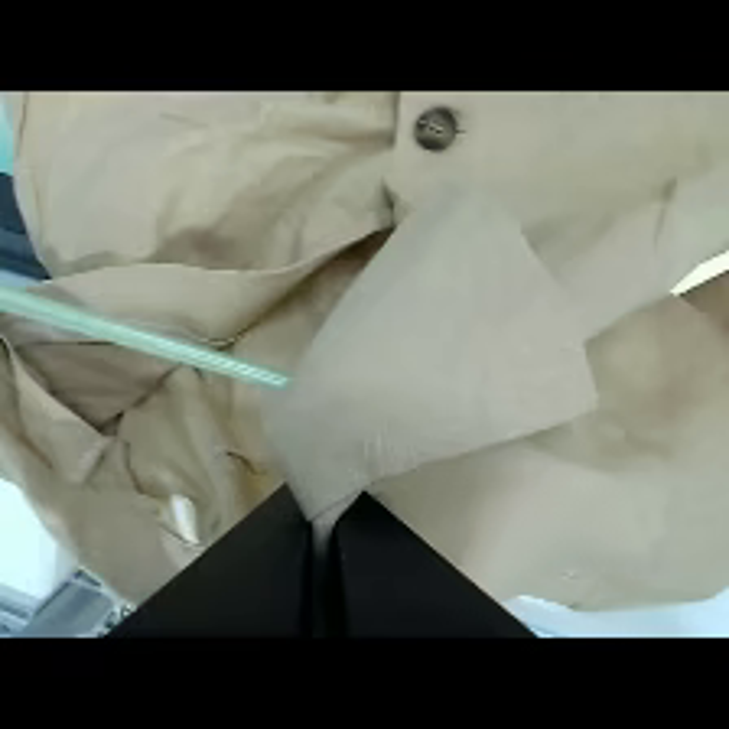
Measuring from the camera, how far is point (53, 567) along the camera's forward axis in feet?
1.864

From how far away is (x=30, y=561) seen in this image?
22.54 inches
